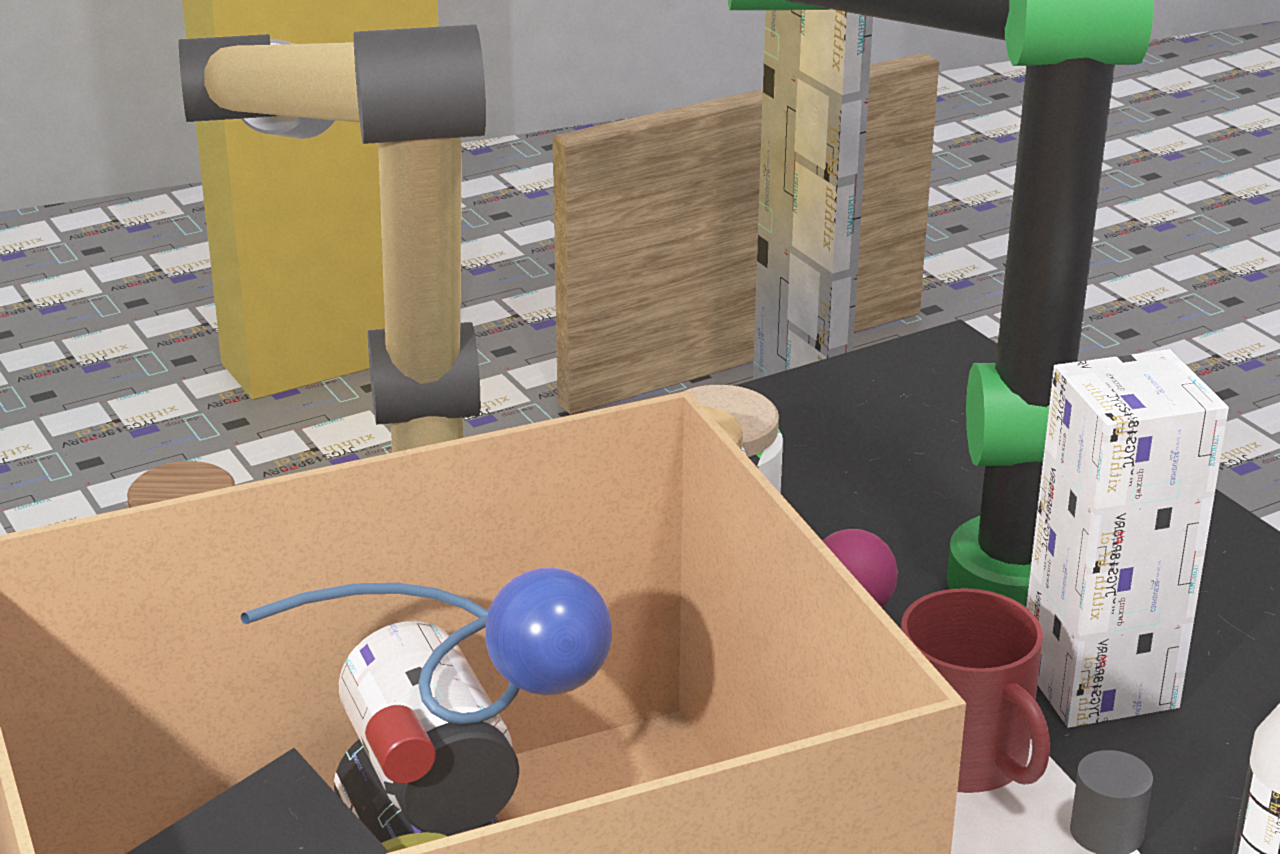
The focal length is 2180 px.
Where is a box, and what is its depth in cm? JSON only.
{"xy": [1122, 532], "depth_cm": 123.3}
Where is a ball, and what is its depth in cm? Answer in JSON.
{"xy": [548, 631], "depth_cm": 106.9}
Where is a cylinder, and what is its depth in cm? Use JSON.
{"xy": [400, 743], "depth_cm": 103.8}
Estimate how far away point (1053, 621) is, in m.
1.298
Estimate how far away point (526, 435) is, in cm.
116.5
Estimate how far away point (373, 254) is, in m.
3.223
